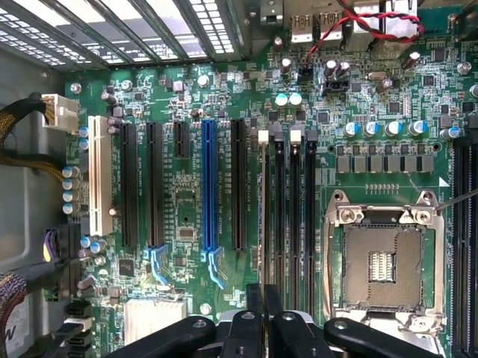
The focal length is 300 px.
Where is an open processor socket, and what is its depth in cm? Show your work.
Pixel: (382, 264)
Edge pixels: (324, 271), (442, 271)
Apparent size = 442 - 324 = 118 px
True size ≈ 7.6 cm
Distance from the camera = focal length × true size / apparent size = 300 × 7.6 / 118 = 19.3 cm
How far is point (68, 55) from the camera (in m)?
0.20
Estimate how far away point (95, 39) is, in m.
0.18
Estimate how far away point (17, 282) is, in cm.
15.4
